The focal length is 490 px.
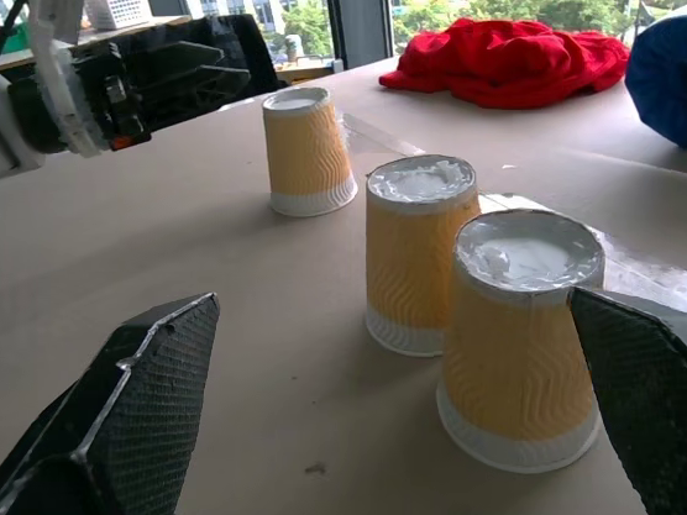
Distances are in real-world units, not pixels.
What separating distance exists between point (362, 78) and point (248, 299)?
50.8 centimetres

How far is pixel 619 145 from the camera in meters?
0.402

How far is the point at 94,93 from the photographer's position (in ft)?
0.978

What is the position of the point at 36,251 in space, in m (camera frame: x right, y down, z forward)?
(-0.263, -0.005, 0.421)

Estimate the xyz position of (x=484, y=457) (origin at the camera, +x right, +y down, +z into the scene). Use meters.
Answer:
(0.055, 0.078, 0.191)

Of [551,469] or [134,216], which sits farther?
[134,216]

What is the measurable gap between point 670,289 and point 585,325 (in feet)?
0.641

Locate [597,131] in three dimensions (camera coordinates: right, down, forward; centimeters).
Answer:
(22.7, -11.3, 43.3)

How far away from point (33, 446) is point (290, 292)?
0.829 feet

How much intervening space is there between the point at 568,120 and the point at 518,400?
14.67 inches

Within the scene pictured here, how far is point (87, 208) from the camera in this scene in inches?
18.79

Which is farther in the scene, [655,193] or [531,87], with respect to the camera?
[531,87]

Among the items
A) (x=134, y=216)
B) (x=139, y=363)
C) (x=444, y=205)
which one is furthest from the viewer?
(x=134, y=216)

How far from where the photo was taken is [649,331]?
0.074m

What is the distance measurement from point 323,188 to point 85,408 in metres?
0.328

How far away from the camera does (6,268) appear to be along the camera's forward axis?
0.403 m

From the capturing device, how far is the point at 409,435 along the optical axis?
207 millimetres

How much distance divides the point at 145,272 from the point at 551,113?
0.414 metres

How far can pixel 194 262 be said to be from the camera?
360 millimetres

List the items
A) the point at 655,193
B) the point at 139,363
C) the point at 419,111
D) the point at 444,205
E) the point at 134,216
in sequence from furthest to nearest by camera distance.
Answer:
1. the point at 419,111
2. the point at 134,216
3. the point at 655,193
4. the point at 444,205
5. the point at 139,363

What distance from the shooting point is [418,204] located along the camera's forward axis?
0.220 m

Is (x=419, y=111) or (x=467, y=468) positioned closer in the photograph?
(x=467, y=468)

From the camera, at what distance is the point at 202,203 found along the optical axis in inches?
17.42
